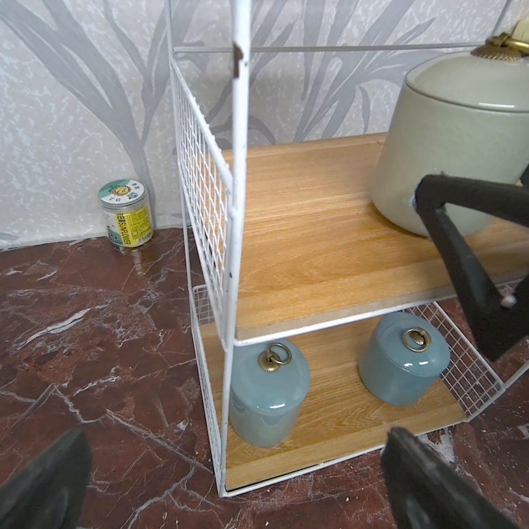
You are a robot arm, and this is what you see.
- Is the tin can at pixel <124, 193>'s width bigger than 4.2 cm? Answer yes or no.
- yes
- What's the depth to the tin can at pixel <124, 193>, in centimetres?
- 52.9 cm
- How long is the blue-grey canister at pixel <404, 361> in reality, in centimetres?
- 9.9 cm
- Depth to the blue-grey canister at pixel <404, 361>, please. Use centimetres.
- 32.1 cm
